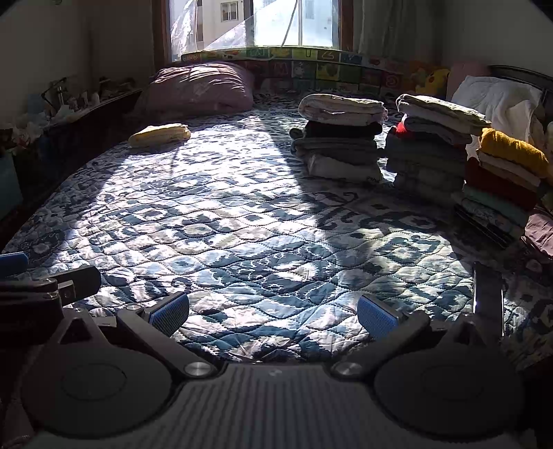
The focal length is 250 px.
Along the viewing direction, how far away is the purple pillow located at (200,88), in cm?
~125.1 cm.
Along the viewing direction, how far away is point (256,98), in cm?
~166.6 cm.
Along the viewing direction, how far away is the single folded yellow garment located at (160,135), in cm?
~96.4 cm.
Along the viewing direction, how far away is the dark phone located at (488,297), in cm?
~33.3 cm.
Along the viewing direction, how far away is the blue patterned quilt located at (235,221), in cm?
~52.7 cm.
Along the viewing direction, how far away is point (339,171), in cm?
~64.5 cm.
